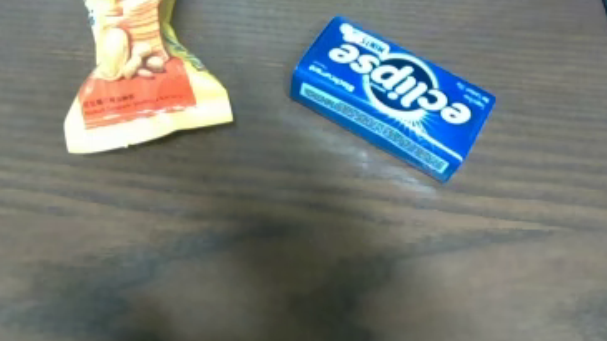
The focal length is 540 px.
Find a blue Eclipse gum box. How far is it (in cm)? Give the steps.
Position in the image: (373, 87)
Edge pixels: (307, 50), (475, 142)
Apparent size = √((475 - 307)² + (142 - 50)²) = 192 px
Actual size ≈ 7.6 cm
Distance = focal length × actual size / apparent size = 540 × 7.6 / 192 = 21.4 cm
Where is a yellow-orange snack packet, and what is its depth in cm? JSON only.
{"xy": [150, 92], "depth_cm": 21.0}
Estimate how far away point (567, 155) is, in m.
0.234
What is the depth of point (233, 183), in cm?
22.2
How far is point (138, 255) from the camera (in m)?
0.209
